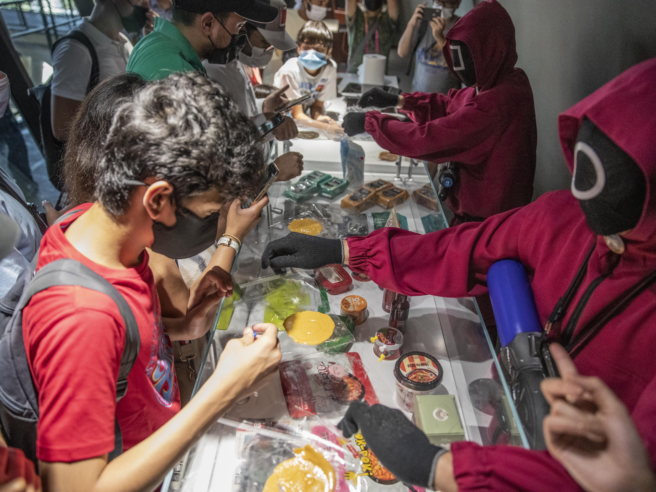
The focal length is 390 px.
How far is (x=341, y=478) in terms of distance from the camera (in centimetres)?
130

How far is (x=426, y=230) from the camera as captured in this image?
2.54m

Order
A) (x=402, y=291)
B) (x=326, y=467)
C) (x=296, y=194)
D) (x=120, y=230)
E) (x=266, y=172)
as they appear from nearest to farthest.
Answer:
1. (x=120, y=230)
2. (x=326, y=467)
3. (x=402, y=291)
4. (x=266, y=172)
5. (x=296, y=194)

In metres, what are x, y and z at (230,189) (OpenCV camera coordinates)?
(-0.27, -0.16, 1.09)

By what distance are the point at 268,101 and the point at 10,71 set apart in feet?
10.3

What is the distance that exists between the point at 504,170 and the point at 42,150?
13.4 feet

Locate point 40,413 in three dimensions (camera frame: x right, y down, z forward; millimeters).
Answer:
(-648, 377, 890)

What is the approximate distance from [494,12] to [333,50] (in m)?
4.92

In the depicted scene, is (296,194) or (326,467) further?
(296,194)

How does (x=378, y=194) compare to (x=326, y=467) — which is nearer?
(x=326, y=467)

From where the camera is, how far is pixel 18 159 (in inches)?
197

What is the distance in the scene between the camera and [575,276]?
1.27 metres

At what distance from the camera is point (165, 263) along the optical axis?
5.25 ft

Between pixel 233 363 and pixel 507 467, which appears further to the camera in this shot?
pixel 233 363

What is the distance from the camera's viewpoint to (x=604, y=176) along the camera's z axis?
101 centimetres

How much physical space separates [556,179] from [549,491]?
7.83 feet

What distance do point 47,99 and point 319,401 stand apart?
3219 millimetres

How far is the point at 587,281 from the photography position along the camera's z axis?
3.95 ft

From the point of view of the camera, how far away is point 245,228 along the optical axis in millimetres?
1925

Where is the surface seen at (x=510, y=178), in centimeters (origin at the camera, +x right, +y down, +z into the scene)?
(113, -42, 240)

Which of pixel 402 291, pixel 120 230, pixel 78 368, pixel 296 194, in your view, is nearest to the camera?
pixel 78 368

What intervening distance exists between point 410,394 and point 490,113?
1.69 m

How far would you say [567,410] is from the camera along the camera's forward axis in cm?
83
